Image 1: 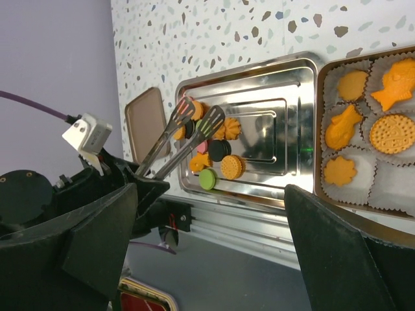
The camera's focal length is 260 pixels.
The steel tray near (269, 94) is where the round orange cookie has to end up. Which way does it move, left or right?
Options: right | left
left
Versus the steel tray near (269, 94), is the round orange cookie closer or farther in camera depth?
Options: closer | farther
closer
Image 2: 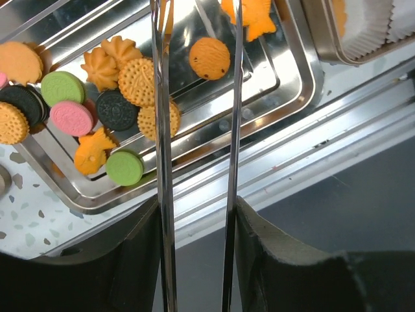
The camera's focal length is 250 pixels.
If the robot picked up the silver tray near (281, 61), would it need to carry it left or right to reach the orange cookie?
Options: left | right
left
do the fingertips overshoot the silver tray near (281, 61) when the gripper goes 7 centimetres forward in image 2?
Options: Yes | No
No
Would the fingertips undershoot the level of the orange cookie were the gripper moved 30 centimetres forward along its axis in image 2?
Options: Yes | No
No
